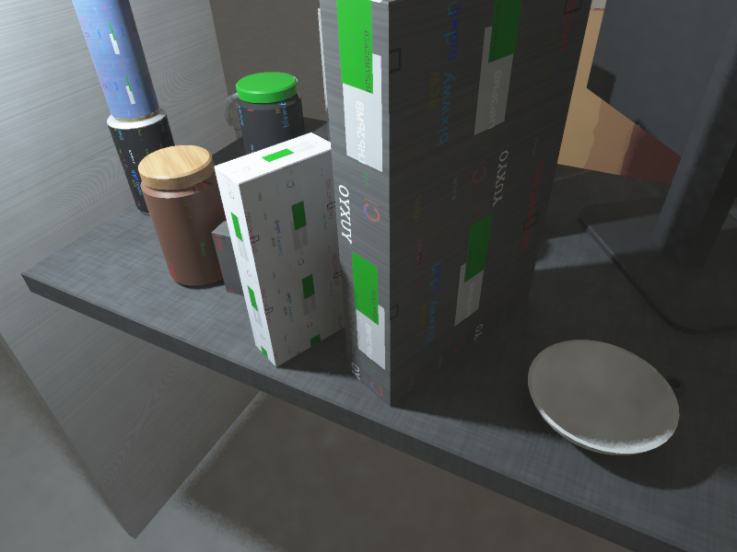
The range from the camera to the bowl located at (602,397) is 0.425 metres.
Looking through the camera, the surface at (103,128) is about 0.768 metres away.
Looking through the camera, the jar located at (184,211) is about 0.494 metres away.
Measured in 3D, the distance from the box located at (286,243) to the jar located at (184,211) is 0.146 metres.
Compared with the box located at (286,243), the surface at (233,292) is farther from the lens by 0.141 metres.
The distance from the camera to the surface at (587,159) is 1.007 metres.
